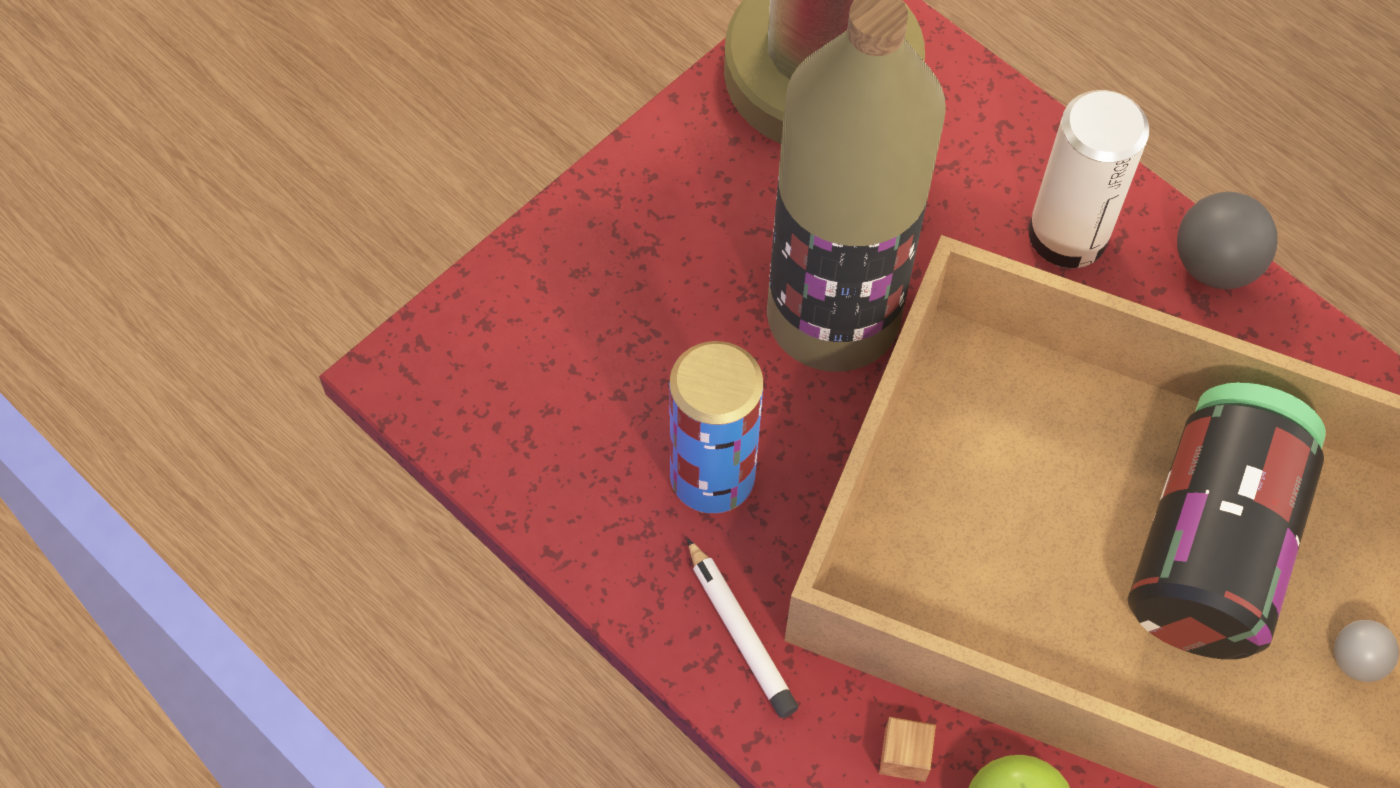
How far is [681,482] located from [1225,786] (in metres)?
0.36

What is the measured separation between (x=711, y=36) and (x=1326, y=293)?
0.82 meters

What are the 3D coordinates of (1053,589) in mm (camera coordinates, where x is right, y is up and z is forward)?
(215, -119, 1178)

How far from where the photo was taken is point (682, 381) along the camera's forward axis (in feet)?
3.58

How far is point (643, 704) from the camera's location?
207.5 cm

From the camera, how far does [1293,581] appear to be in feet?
3.88

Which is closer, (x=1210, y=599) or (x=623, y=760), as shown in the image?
(x=1210, y=599)

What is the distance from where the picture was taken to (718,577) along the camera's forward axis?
46.01 inches

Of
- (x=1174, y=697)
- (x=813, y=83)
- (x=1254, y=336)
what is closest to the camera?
(x=813, y=83)

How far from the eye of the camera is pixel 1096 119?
3.861 feet

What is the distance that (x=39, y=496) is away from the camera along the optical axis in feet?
2.80

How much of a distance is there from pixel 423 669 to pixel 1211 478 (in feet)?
3.80

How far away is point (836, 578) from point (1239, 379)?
0.28 metres

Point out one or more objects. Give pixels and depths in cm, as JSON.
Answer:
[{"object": "block", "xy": [907, 749], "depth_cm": 110.7}, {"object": "bottle", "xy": [852, 190], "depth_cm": 105.9}]

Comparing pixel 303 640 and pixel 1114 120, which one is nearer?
pixel 1114 120

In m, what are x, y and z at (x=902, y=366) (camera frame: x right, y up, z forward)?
(0.122, 0.017, 1.165)

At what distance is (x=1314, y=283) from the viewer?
7.620 ft

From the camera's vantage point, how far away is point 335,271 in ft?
7.59
